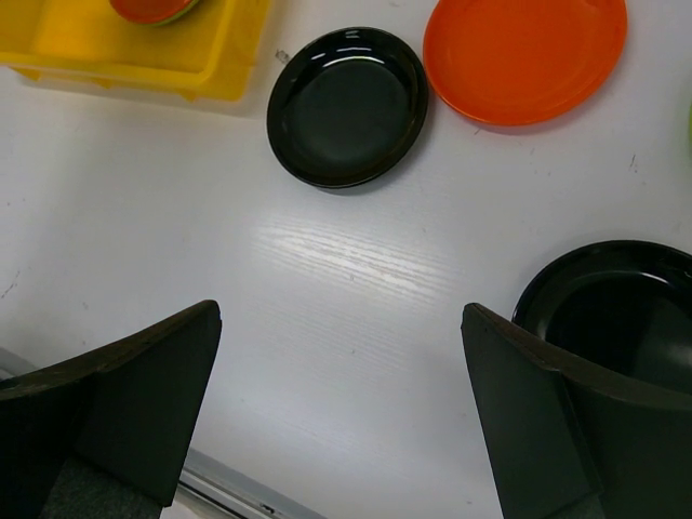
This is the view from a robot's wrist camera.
Which half of a non-mirrored copy of this photo contains the part of the yellow plastic bin at (x=54, y=24), right or left? left
Suppose a robot drags the yellow plastic bin at (x=54, y=24) a little to the left. Relative to the image, is that away from the centre or toward the centre? away from the centre
Compared with panning right, does panning the camera left carry less or more chance of the orange plate at (x=508, y=62) blocking the middle of the view? less
